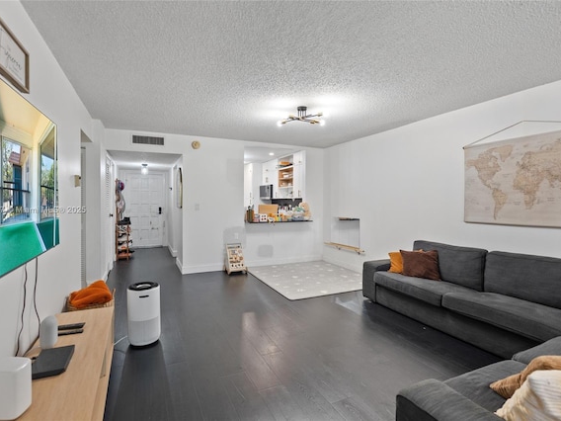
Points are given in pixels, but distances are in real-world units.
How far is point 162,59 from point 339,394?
300cm

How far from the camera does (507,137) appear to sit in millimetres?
3363

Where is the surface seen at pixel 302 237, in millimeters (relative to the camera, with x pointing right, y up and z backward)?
(494, -609, -6662)

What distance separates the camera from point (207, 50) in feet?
7.80

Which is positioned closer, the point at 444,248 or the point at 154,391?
the point at 154,391

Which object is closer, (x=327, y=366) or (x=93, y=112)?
(x=327, y=366)

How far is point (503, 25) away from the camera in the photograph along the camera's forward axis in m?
2.06

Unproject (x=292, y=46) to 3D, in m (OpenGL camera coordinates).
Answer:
(0.10, 1.28, -2.32)

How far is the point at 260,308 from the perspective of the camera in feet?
12.5

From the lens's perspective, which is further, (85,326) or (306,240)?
(306,240)

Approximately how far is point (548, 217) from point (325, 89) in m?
2.59

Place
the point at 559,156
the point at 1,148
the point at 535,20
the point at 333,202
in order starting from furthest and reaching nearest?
1. the point at 333,202
2. the point at 559,156
3. the point at 535,20
4. the point at 1,148

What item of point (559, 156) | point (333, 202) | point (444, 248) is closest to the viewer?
point (559, 156)

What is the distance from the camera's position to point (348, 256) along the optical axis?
237 inches

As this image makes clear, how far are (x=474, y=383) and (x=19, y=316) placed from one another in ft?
8.31

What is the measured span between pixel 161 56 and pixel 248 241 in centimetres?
418

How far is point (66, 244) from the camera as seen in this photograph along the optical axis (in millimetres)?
2676

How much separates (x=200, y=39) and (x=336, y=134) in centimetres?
356

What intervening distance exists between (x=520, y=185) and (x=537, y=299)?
120 cm

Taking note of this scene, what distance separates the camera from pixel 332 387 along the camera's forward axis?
2208 millimetres

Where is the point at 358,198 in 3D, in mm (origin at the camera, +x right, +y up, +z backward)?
(1477, 236, -5690)

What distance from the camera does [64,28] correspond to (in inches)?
81.1

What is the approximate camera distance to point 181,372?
2389mm
